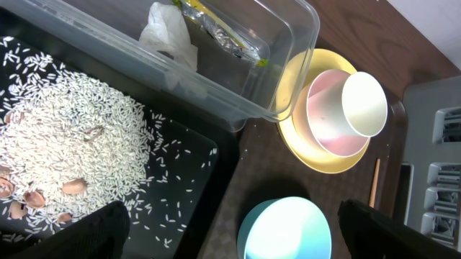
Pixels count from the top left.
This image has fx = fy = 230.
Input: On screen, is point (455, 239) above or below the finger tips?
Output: In the image, point (455, 239) is below the finger tips.
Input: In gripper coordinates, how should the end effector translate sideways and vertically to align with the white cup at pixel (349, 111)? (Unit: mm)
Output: The alignment correction needed for the white cup at pixel (349, 111) in the gripper's frame is 140 mm right and 30 mm down.
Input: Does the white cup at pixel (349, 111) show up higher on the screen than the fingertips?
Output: Yes.
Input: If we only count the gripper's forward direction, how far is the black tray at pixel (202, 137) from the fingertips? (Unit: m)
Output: The fingertips would come level with the black tray at pixel (202, 137) after a forward move of 0.18 m.
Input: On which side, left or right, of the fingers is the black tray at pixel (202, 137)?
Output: To line up with the black tray at pixel (202, 137), the gripper must shift left.
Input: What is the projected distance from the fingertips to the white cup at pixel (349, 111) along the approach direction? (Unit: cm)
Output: The gripper's remaining advance to be level with the white cup at pixel (349, 111) is 19 cm.
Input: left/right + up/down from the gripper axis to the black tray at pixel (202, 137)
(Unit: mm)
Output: The alignment correction needed for the black tray at pixel (202, 137) in the end effector's frame is 35 mm left and 61 mm down.
